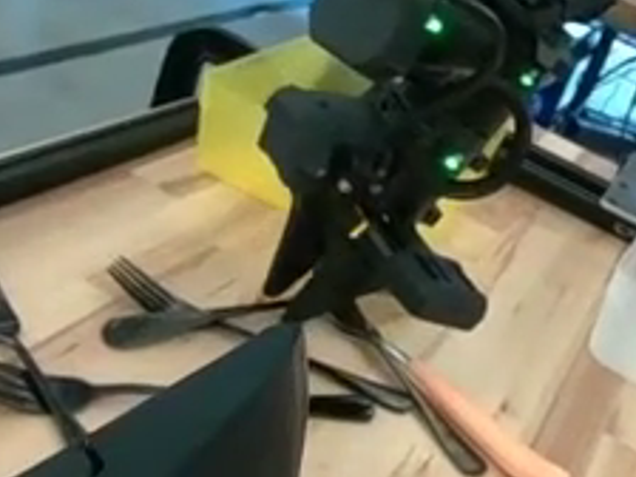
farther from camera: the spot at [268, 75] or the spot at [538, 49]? spot at [268, 75]
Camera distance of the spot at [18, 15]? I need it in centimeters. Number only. 290.8
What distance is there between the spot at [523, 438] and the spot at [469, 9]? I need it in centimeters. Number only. 24.1
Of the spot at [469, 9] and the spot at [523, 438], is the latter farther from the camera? Yes
